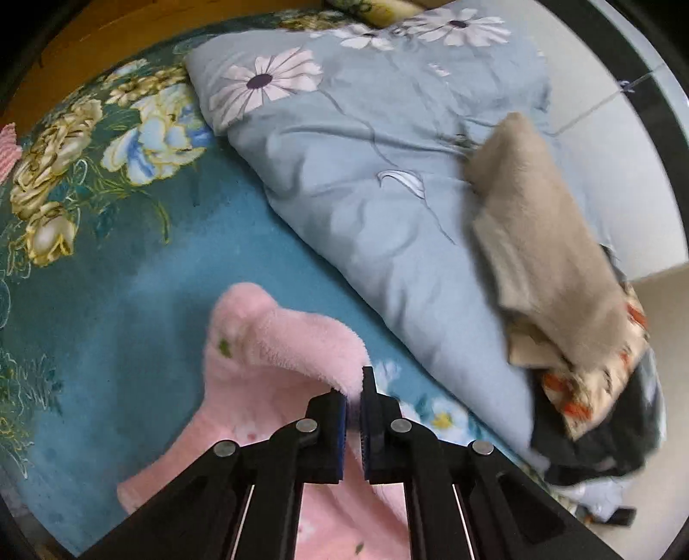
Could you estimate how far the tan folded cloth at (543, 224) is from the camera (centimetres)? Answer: I'd say 24.2 cm.
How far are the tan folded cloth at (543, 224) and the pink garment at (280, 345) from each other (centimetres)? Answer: About 31.0 cm apart.
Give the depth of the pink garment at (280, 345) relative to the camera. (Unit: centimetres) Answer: The depth is 11.0 cm.
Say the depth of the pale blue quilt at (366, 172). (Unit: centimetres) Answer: About 23.9 cm from the camera.
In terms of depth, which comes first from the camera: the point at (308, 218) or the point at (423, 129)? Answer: Looks like the point at (308, 218).
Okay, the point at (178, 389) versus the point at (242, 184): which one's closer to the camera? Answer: The point at (178, 389).
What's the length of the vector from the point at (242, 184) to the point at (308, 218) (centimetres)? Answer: Best guess: 9.0 cm.
